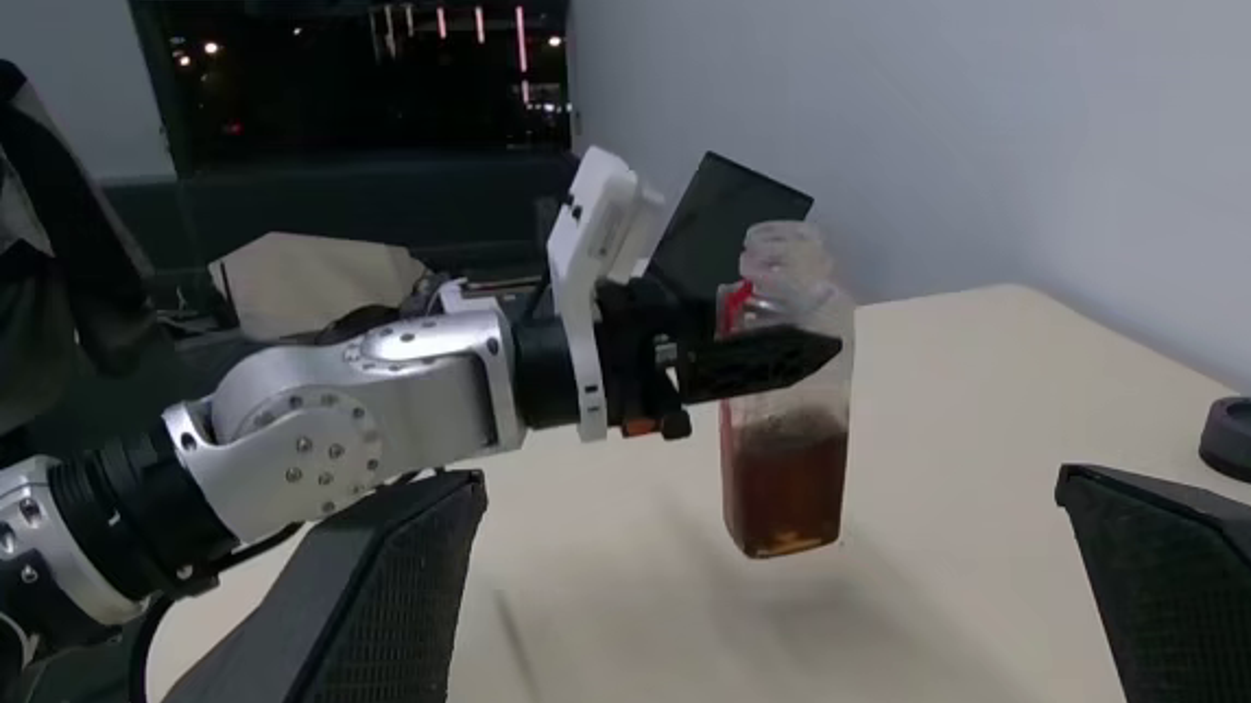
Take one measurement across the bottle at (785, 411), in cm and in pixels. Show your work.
Physical size ≈ 16.0 cm
Opposite edges: (785, 223), (785, 553)
Apparent size = 553 - 223 = 330 px
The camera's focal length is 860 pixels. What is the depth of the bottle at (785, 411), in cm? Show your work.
Depth = focal length × physical size / apparent size = 860 × 16.0 / 330 = 41.7 cm
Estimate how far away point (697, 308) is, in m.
0.352
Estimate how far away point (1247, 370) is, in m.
0.655
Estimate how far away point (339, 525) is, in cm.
8.1
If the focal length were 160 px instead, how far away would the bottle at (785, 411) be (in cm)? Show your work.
Depth = focal length × physical size / apparent size = 160 × 16.0 / 330 = 7.8 cm
